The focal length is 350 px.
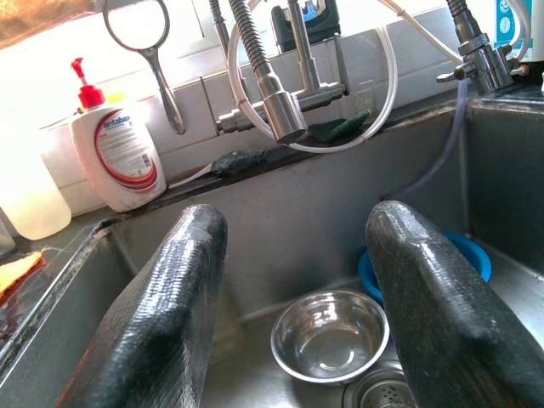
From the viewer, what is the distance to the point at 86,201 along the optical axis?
18.95 inches

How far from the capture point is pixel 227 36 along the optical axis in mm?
411

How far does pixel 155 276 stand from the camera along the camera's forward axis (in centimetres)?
6.3

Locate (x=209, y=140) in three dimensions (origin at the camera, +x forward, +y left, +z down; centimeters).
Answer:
(48.5, 9.3, -8.9)

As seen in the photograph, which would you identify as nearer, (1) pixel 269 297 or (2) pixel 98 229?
(2) pixel 98 229

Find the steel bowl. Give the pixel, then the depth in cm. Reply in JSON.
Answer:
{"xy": [330, 335], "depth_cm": 44.3}

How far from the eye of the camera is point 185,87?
0.462 meters

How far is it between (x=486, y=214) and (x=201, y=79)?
0.437 metres

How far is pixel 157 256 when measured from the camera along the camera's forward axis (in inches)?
2.74

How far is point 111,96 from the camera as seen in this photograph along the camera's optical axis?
47.5cm

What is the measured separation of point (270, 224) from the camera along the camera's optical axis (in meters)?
0.471

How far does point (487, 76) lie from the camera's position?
0.300 meters

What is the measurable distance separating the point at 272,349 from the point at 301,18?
0.405 metres

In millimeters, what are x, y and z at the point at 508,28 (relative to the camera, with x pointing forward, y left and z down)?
(429, -298, -222)

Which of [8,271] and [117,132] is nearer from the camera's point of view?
[8,271]

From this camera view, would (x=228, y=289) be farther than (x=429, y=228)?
Yes

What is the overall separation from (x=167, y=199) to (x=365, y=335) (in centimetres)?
30.7

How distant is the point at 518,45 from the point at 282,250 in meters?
0.351
